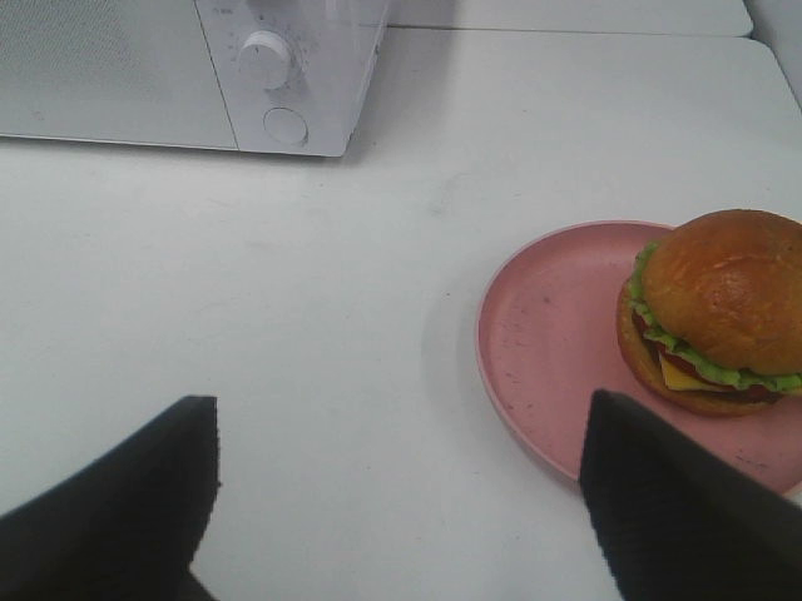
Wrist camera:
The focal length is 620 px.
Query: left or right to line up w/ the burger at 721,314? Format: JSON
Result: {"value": "right"}
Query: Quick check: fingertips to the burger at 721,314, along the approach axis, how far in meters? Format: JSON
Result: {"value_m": 0.185}
